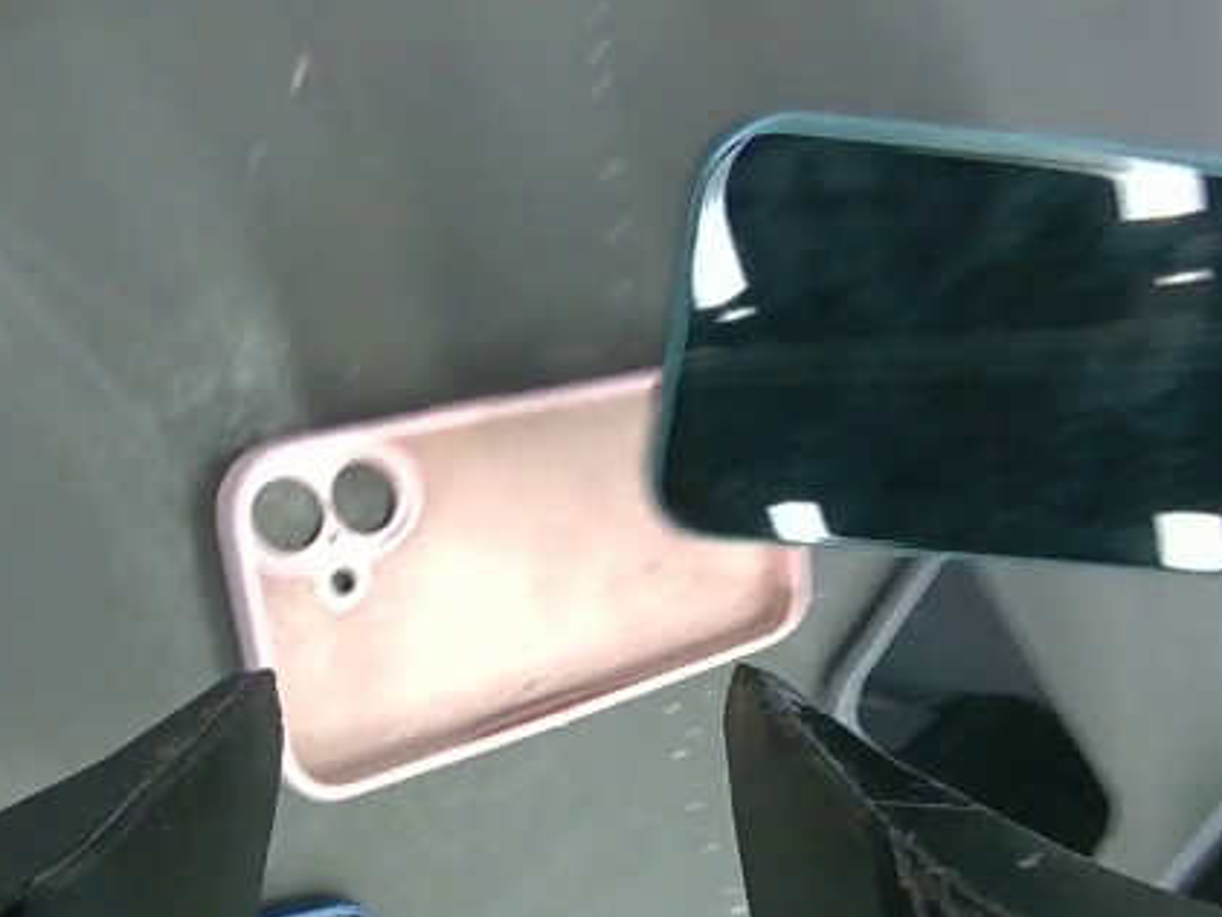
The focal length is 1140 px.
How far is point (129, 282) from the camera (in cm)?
21.9
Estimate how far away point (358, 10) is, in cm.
23.9
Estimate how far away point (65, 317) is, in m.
0.21
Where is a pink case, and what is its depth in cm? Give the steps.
Position in the image: (506, 581)
Edges: (458, 405), (565, 724)
Span in the image = √((565 − 458)² + (724 − 405)²) = 336 px
Actual span ≈ 8.2 cm
Distance from the camera = focal length × actual span / span in the image = 1140 × 8.2 / 336 = 27.8 cm
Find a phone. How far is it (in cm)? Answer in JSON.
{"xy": [1043, 349], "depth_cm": 18.2}
